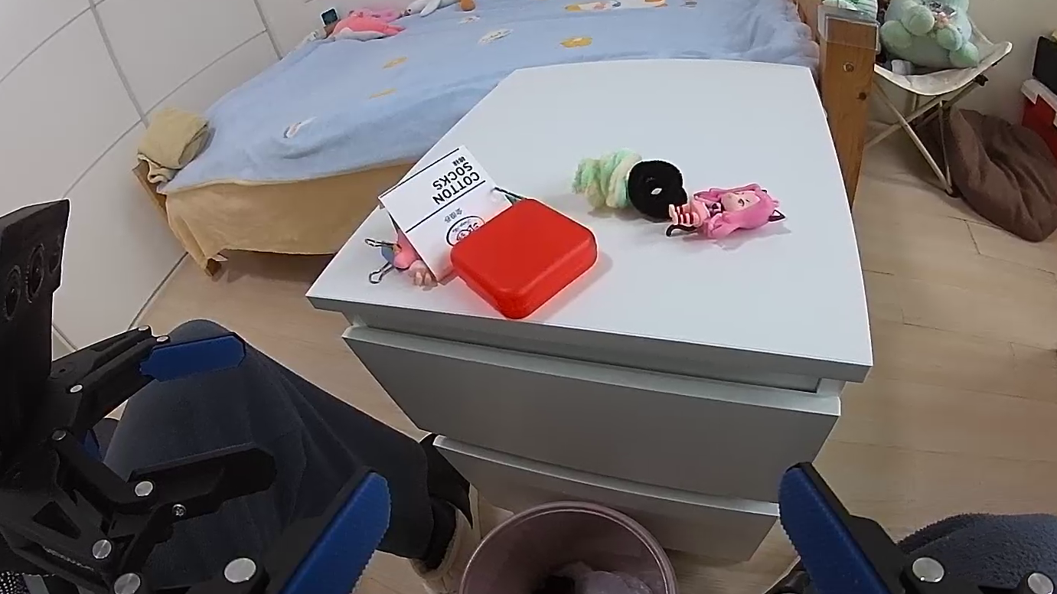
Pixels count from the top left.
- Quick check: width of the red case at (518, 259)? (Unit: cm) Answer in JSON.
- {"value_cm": 6.3}
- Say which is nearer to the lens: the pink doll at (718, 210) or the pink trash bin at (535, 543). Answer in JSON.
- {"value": "pink doll"}
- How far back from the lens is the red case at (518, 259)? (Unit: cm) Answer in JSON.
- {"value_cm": 23.6}
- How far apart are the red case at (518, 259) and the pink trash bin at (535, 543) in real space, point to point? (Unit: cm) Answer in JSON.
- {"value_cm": 37.2}
